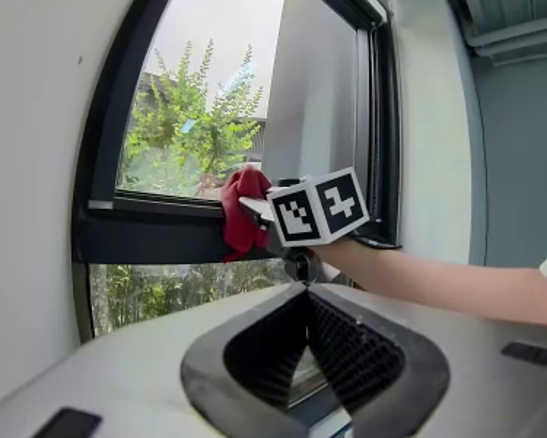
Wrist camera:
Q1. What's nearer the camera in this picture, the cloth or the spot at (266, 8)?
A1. the cloth

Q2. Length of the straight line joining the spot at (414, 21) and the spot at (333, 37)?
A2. roughly 331 mm

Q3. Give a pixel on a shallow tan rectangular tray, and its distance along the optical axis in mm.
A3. There isn't a shallow tan rectangular tray in this view.

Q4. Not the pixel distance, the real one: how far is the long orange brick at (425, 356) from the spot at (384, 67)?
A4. No long orange brick in view, so I can't say.

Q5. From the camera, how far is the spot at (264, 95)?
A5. roughly 498 mm

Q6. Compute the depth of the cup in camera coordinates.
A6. I can't find the cup in this picture.

